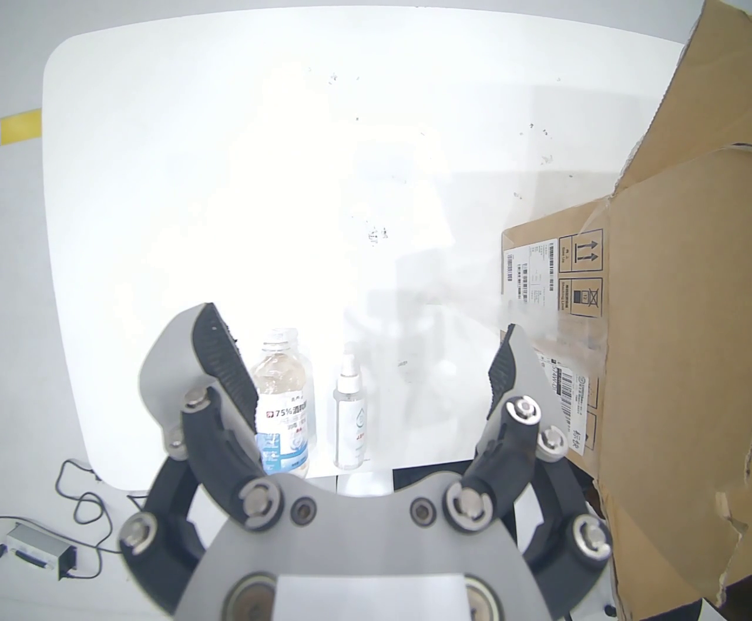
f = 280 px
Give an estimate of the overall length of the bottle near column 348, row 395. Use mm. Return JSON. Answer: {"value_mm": 141}
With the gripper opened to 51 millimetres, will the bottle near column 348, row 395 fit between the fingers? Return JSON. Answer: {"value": true}
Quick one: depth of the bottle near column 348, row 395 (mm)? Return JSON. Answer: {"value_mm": 337}
